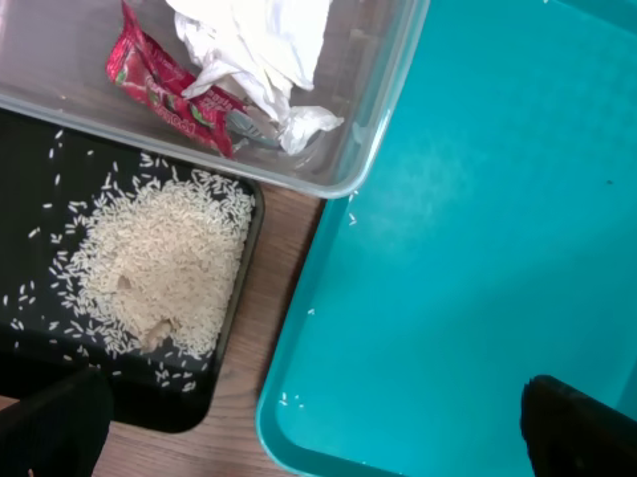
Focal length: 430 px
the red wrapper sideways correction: left: 10 cm
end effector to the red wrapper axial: 20 cm
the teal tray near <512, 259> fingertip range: 28 cm
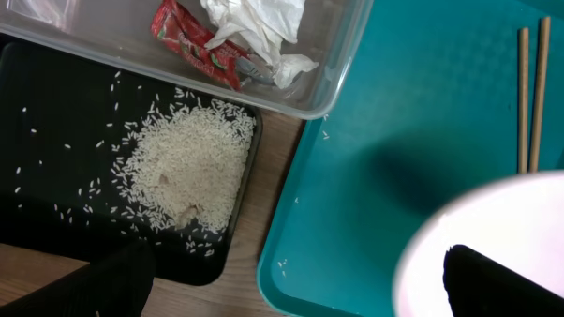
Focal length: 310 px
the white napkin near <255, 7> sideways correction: left: 4 cm
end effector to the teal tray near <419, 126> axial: 23 cm
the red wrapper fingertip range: 23 cm
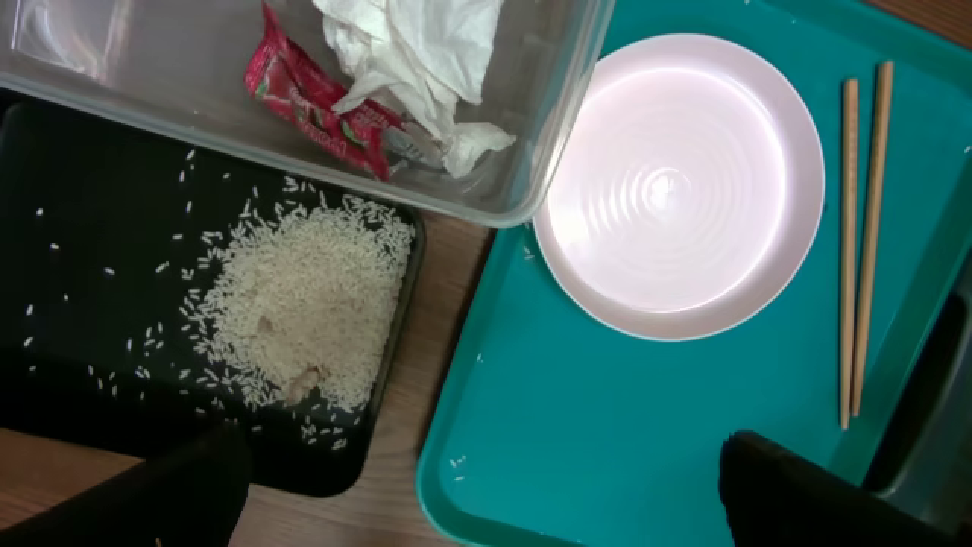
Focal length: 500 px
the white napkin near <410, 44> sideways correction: left: 4 cm
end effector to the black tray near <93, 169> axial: 22 cm
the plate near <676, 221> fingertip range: 27 cm
